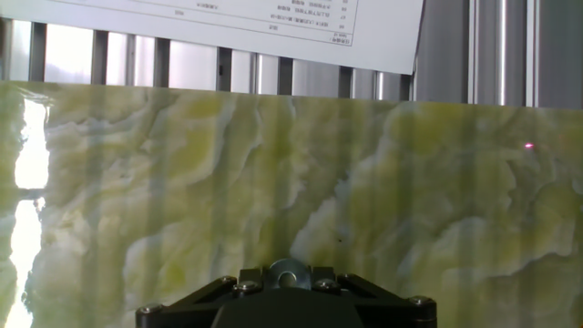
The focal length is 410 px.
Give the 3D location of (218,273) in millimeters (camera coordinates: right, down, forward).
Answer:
(-48, 72, 260)

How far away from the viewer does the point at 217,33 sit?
264mm

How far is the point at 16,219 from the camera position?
0.258 meters

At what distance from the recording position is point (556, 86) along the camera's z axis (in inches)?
10.59

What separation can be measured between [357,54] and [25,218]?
23.3 cm

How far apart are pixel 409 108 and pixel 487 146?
0.056 m

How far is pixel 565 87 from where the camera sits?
0.883ft

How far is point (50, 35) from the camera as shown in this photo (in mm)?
261

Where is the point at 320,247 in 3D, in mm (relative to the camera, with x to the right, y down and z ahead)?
(17, 56, 262)

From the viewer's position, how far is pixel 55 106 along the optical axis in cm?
26.0

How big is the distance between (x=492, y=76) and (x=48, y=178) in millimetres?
290

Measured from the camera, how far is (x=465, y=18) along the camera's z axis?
26.9 centimetres

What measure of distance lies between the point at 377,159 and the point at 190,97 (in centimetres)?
12.6

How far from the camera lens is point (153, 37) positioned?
264 mm

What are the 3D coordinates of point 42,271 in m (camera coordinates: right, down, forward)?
(-0.157, 0.070, 0.258)

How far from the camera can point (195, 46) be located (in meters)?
0.264

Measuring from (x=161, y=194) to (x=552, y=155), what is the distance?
25.1 centimetres

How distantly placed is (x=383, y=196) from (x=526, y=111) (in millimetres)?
108
